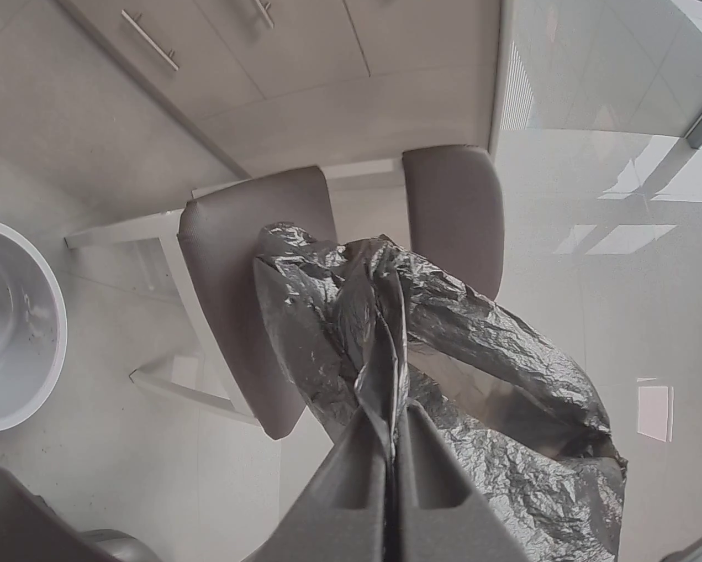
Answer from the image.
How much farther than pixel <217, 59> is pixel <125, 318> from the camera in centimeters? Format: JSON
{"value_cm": 17}
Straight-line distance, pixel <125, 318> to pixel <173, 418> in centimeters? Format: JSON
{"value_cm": 31}
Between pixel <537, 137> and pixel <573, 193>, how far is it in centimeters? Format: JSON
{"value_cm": 33}
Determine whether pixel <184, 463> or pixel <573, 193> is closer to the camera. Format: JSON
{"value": "pixel <184, 463>"}
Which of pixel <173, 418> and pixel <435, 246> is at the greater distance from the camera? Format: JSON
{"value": "pixel <173, 418>"}
